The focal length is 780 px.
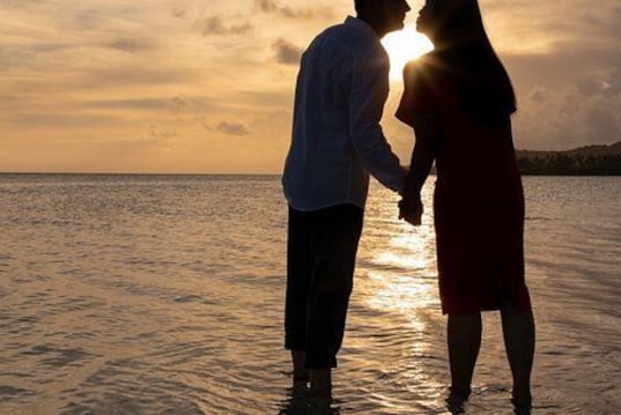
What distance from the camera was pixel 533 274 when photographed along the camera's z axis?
11.3 meters

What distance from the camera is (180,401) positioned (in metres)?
4.73

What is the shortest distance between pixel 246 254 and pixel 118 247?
11.0 feet

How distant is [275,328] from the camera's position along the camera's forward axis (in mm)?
7302

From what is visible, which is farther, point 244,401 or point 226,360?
point 226,360

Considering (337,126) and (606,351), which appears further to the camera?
(606,351)

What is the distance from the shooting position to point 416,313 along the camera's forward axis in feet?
25.9

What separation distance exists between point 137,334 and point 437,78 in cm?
402

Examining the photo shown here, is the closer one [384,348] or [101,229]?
[384,348]

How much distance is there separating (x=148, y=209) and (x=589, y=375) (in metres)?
35.5

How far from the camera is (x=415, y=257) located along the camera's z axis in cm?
1494

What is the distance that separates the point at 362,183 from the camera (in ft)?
14.5

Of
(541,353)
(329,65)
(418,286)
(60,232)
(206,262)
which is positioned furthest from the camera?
(60,232)

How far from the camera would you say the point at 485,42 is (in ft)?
13.9

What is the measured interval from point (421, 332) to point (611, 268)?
6215 millimetres

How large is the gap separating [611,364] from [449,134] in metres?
2.39

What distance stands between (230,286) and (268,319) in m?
2.71

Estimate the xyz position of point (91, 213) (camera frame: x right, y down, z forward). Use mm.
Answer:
(-9551, 252, 34801)

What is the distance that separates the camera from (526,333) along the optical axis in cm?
430

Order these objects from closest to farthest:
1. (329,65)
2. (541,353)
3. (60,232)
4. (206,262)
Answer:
(329,65) < (541,353) < (206,262) < (60,232)

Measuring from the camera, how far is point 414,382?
5093mm

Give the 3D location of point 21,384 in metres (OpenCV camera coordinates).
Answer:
(-1.89, 1.16, 5.23)

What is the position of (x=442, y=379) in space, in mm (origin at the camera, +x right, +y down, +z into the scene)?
(878, 1147, 5136)
